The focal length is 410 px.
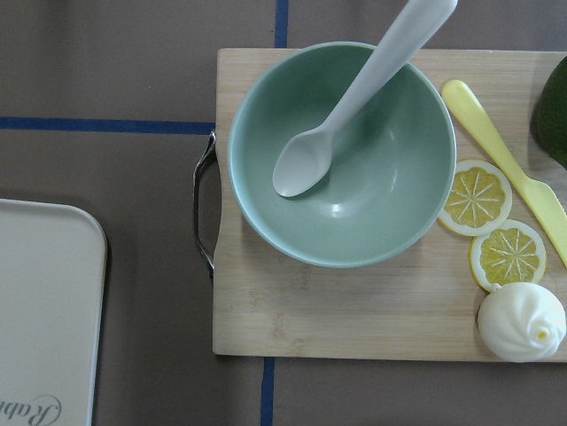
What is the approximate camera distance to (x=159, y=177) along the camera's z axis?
0.335m

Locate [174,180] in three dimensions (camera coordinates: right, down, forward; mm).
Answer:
(-90, -25, 335)

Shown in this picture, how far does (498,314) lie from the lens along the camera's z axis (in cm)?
29.2

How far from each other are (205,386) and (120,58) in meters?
0.278

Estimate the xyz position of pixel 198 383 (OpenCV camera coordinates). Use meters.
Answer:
(-0.071, 0.141, 0.336)

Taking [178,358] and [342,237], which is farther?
[178,358]

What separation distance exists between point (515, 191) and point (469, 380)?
0.507 feet

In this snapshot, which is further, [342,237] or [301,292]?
[301,292]

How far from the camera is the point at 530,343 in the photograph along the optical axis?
11.09 inches

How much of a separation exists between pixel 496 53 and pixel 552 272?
0.174 metres

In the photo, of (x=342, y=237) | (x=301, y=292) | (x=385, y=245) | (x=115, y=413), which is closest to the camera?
(x=385, y=245)

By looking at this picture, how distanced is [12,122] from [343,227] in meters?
0.284

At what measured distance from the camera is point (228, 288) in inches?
12.62

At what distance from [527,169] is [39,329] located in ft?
1.354

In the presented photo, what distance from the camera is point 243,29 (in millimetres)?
332

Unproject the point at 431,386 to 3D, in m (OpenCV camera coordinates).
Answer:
(0.118, 0.141, 0.330)

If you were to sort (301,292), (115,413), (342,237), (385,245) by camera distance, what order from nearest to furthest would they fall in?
1. (385,245)
2. (342,237)
3. (301,292)
4. (115,413)

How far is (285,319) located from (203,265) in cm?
8.0

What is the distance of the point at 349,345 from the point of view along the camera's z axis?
31.9 cm

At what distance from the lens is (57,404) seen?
339 mm

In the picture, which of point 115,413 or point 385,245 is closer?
point 385,245

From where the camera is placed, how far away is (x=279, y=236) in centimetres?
25.9

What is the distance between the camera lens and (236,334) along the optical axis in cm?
32.1
